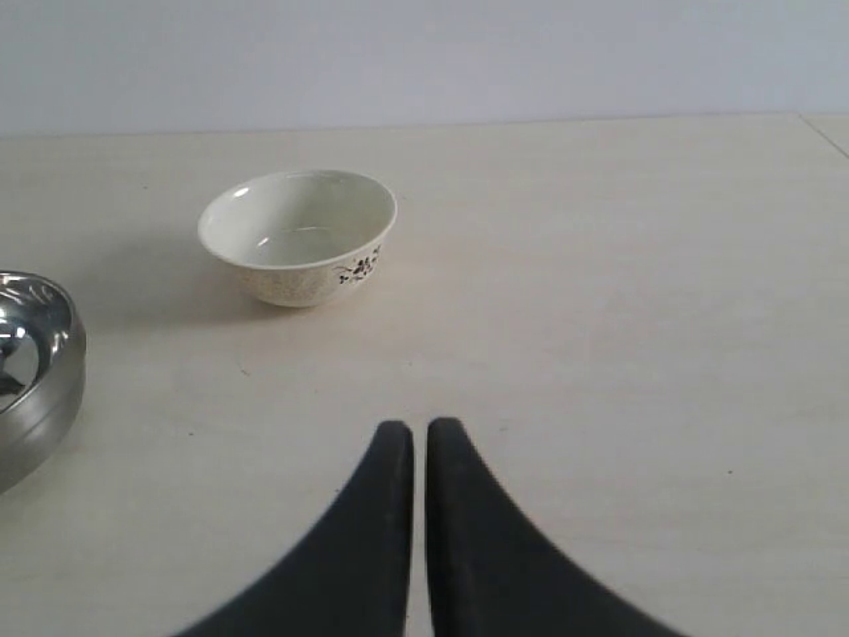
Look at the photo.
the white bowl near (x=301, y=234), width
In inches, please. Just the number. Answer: 4.3
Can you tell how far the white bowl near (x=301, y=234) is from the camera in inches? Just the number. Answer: 18.7
